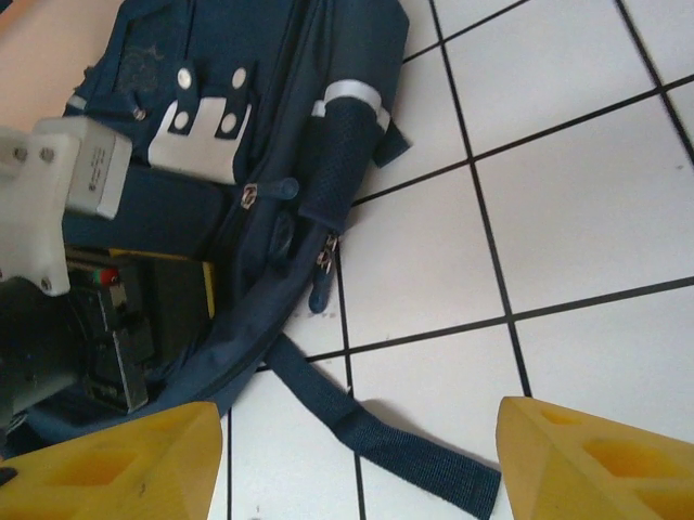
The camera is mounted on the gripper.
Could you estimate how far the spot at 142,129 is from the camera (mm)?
372
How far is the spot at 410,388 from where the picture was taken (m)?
0.24
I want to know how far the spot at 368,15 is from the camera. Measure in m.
0.26
